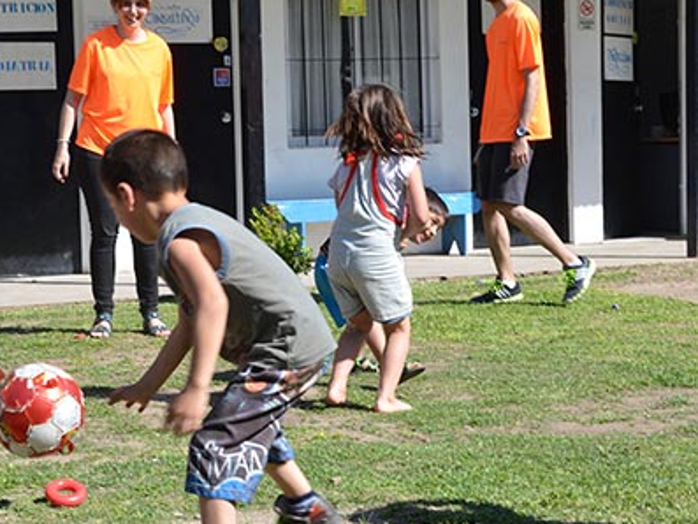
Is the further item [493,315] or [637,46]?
[637,46]

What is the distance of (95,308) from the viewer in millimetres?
8618

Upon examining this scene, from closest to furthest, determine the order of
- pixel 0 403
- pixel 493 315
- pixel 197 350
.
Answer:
pixel 197 350
pixel 0 403
pixel 493 315

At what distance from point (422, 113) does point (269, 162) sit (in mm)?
1580

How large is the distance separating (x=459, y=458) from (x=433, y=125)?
7.70 meters

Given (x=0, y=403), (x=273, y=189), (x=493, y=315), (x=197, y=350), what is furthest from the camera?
(x=273, y=189)

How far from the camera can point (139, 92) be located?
27.2 ft

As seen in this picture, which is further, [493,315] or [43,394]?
[493,315]

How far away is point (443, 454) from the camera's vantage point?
582cm

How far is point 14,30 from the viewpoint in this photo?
37.7 ft

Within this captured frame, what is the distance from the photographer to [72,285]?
11316 millimetres

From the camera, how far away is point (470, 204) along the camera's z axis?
42.0 feet

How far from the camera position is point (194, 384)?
391 cm

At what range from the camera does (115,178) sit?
4.20 metres

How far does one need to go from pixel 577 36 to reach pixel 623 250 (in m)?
1.96

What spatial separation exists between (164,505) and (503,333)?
12.8 ft

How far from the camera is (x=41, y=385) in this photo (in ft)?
16.0

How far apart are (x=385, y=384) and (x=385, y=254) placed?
56 centimetres

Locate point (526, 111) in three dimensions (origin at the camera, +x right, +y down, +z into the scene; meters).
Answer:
(1.08, -0.91, 9.39)

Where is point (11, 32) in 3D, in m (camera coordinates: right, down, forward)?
(-2.57, -1.75, 11.49)

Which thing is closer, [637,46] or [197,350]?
[197,350]

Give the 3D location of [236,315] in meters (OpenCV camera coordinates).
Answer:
(-0.31, 0.15, 4.26)

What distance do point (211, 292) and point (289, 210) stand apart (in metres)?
7.80
